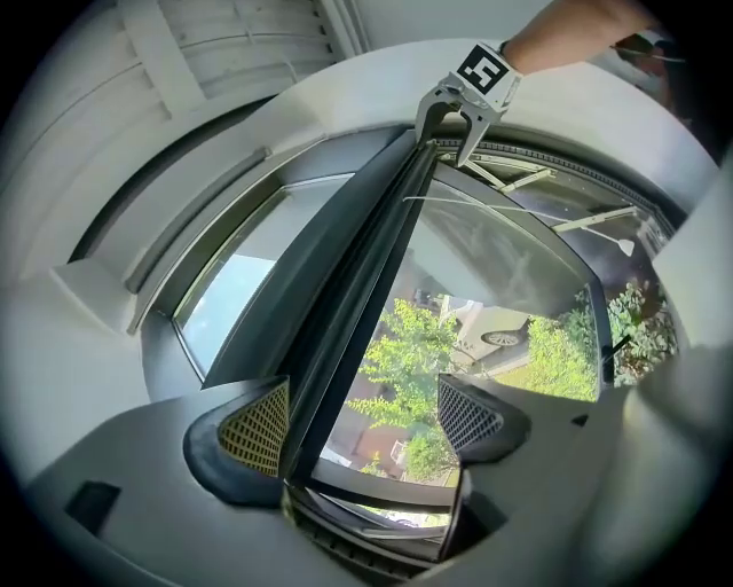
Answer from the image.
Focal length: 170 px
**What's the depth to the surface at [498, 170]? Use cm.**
approximately 32.5 cm

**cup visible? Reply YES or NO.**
NO

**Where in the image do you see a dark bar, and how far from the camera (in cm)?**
[364, 275], 17.2 cm

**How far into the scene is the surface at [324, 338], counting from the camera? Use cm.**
approximately 14.0 cm

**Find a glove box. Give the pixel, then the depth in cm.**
glove box not found

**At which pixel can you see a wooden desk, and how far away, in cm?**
not in the image

